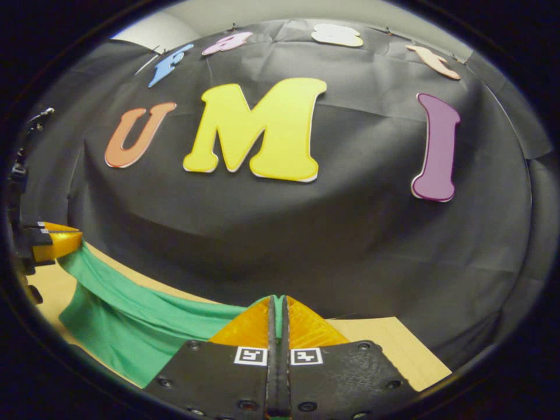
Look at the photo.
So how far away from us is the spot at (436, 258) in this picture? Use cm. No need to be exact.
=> approx. 32 centimeters
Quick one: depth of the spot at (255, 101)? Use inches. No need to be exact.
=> approx. 16 inches
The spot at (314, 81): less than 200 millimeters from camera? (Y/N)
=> N
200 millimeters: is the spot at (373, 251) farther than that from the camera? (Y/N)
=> Y
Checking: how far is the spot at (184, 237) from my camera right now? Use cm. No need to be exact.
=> approx. 44 centimeters
